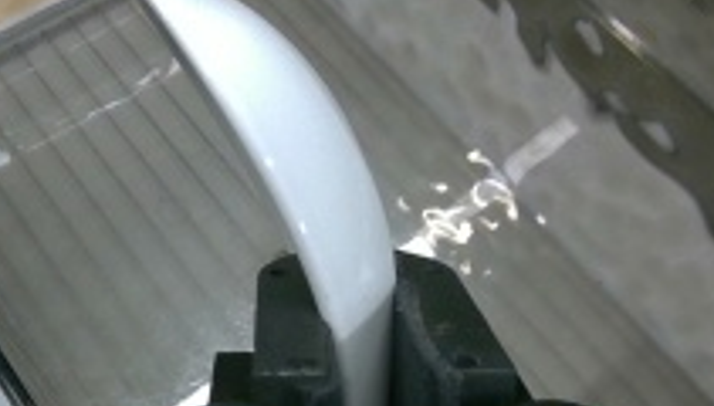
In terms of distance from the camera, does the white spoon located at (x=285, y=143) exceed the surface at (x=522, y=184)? no
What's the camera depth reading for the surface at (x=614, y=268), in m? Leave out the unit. 0.221
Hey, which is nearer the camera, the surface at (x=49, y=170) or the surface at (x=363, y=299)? surface at (x=363, y=299)
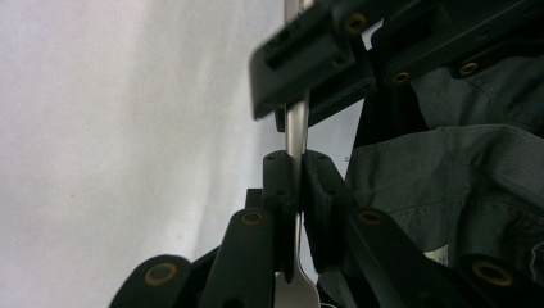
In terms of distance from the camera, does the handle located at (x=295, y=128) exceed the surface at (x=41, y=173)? no
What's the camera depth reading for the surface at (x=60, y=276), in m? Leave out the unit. 0.138
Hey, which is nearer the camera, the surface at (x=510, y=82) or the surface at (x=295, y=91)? surface at (x=295, y=91)
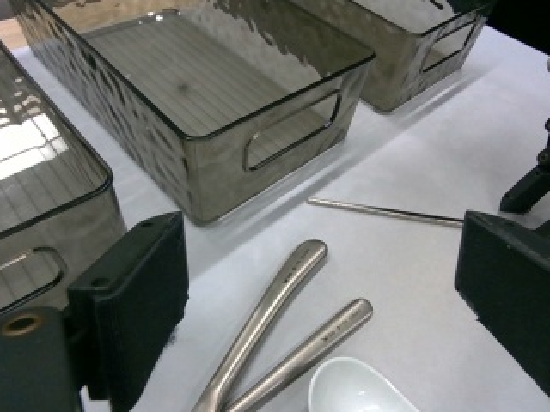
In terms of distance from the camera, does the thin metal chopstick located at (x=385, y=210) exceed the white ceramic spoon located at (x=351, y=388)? yes
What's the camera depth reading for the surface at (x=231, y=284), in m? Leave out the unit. 0.219
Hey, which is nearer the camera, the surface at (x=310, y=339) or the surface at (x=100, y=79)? surface at (x=310, y=339)
